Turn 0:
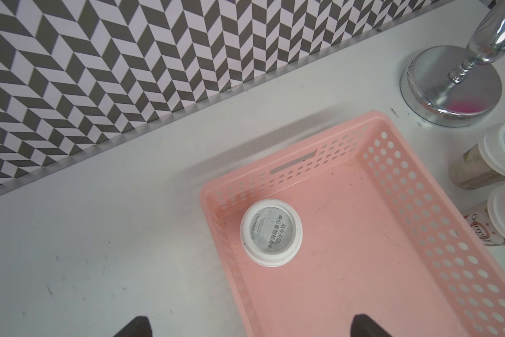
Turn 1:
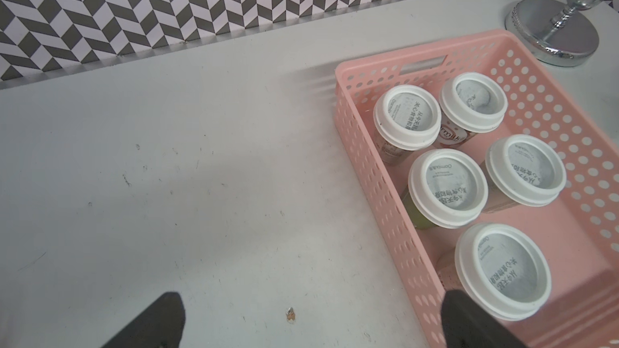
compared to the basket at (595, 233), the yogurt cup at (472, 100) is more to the left in this shot.
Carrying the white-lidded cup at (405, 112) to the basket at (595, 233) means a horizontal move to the right in the frame.
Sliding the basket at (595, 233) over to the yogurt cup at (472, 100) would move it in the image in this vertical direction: up.
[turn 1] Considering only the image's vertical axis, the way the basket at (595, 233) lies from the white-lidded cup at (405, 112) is down.
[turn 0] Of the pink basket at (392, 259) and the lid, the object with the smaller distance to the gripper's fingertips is the lid.
